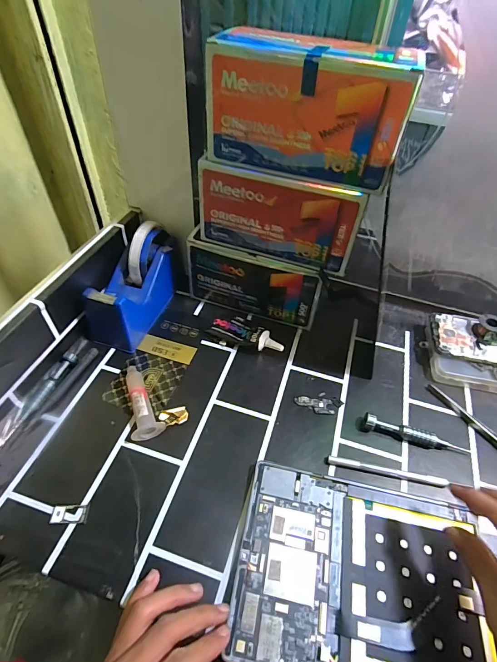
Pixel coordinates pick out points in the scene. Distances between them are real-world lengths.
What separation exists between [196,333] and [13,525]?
264 millimetres

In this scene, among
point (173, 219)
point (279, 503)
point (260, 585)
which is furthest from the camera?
point (173, 219)

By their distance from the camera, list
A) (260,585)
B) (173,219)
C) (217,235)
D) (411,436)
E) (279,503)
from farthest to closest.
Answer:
1. (173,219)
2. (217,235)
3. (411,436)
4. (279,503)
5. (260,585)

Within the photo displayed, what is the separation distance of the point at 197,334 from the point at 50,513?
240mm

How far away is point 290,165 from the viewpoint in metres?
0.34

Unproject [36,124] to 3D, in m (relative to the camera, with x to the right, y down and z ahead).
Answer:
(-0.452, -0.440, 0.758)

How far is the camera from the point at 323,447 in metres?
0.37

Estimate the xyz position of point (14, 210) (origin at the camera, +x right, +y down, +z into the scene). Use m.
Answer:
(-0.500, -0.257, 0.761)

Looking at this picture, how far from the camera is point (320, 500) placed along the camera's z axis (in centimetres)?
33.1

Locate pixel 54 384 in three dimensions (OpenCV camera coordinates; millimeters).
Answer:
(-212, 59, 389)

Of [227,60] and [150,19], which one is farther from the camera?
[150,19]

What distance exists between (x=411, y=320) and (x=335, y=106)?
31.5 centimetres

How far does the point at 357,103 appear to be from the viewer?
28.9 centimetres

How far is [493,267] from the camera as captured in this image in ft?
1.45

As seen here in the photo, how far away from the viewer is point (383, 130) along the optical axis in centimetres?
29.7

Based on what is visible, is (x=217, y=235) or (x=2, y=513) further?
(x=217, y=235)

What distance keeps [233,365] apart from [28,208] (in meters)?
0.67

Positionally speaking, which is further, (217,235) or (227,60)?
(217,235)

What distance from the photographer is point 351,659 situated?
0.26m

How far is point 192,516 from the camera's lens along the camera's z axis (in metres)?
0.32

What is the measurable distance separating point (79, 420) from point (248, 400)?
0.18 meters

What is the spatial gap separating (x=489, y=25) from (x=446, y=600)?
0.48 meters

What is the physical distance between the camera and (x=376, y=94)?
0.925 feet
